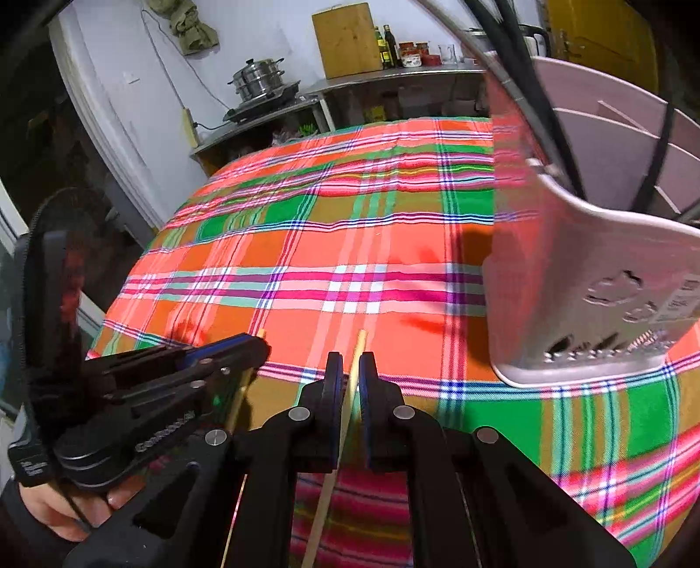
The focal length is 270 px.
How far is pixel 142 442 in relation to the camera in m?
0.064

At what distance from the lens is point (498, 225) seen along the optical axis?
12.5 cm

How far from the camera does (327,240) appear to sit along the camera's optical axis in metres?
0.226

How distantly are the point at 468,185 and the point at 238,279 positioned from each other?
22.9cm

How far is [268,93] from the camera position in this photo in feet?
2.950

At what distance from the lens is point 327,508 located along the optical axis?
0.344ft

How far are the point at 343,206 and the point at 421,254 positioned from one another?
0.324ft

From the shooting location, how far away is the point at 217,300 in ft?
0.726

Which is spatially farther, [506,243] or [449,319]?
[449,319]

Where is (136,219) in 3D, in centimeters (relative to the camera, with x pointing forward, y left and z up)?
(139.5, 146.2, 51.3)

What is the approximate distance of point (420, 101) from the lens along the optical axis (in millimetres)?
1093

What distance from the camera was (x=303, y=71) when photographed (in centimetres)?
111.0

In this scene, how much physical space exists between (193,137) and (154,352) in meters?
1.400

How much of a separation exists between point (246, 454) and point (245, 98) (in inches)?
57.43

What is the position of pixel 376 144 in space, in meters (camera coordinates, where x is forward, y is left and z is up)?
(0.352, -0.043, 0.219)

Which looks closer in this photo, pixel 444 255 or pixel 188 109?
pixel 444 255

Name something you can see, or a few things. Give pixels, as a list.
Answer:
- pink utensil basket (582,288)

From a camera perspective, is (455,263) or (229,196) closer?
(455,263)
